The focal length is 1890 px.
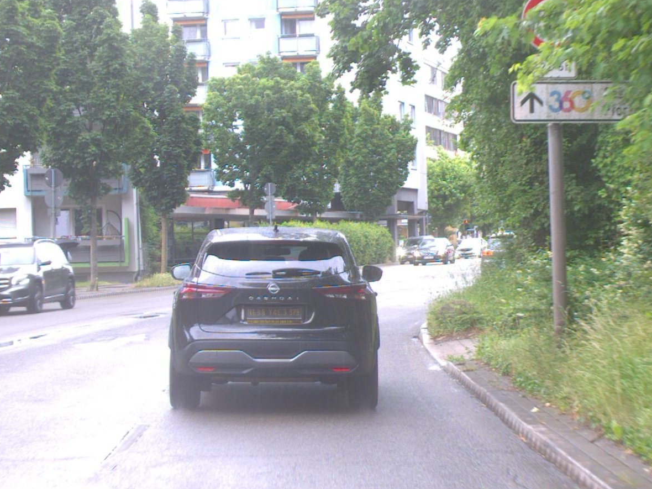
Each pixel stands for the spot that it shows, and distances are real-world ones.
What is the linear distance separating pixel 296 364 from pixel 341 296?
2.19 feet

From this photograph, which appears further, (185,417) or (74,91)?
(74,91)

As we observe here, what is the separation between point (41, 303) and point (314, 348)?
2787 cm

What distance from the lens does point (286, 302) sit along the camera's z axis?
1544 centimetres

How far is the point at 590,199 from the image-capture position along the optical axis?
27364 mm

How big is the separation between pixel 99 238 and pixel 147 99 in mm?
4835

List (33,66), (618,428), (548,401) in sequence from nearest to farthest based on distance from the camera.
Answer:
(618,428) < (548,401) < (33,66)

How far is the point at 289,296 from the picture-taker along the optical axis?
1546 cm

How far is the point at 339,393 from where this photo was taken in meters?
15.5

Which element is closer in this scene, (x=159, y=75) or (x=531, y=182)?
(x=531, y=182)

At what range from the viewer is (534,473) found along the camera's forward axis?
12.7m

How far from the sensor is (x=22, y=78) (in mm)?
48849

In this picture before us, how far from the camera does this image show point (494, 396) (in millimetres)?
18061

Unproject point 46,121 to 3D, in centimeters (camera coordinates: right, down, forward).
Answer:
(-726, -318, 4928)

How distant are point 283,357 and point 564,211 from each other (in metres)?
13.1

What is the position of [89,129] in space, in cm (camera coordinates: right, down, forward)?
(-751, -363, 6032)

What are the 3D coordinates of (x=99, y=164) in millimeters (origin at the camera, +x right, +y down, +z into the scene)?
(-7241, -2532, 60606)

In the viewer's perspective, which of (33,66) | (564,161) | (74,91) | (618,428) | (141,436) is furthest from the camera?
(74,91)

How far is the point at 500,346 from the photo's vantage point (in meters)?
21.5

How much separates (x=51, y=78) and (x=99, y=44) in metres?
12.1

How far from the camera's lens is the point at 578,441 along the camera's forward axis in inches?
552

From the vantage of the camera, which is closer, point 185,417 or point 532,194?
point 185,417

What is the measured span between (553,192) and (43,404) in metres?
11.5
